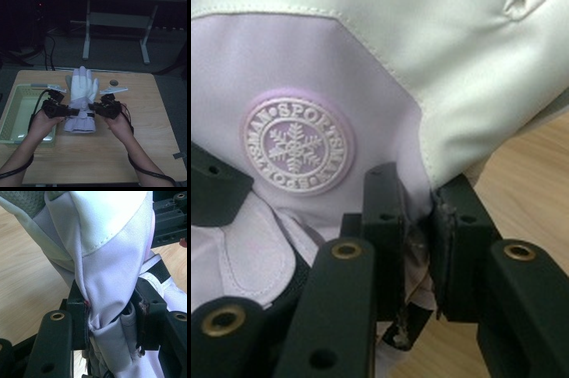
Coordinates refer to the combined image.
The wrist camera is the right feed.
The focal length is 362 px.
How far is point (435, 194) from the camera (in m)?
0.10
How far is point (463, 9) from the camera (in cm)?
7.9
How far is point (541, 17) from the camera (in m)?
0.07
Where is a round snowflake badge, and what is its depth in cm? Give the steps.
Position in the image: (298, 146)
Edges: (257, 106), (334, 183)
Size in pixels = sqrt((334 - 257)^2 + (183 - 106)^2) = 109 px
Physical size ≈ 2.9 cm
Distance = focal length * physical size / size in pixels = 362 * 2.9 / 109 = 9.6 cm
